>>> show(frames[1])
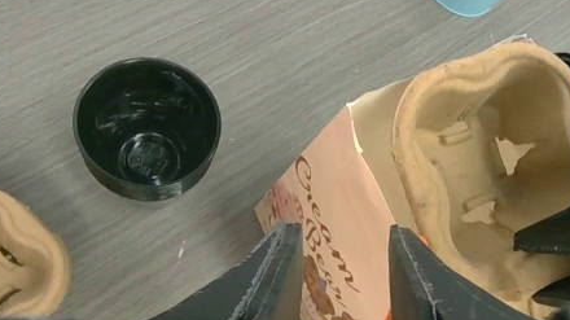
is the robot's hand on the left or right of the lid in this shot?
Right
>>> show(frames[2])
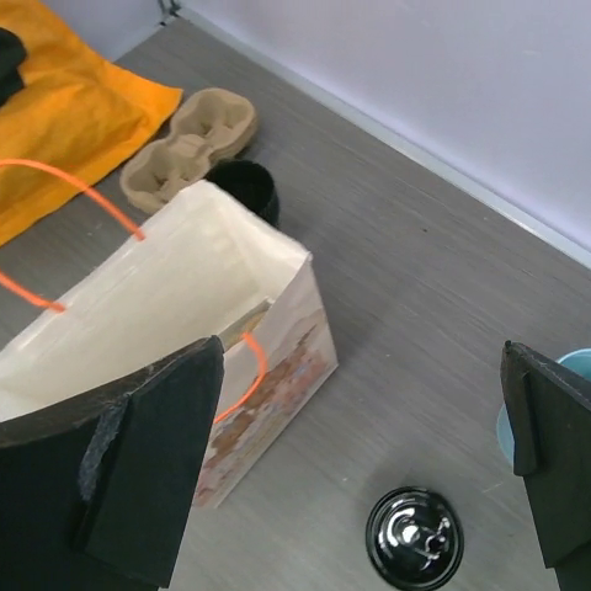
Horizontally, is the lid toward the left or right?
Right
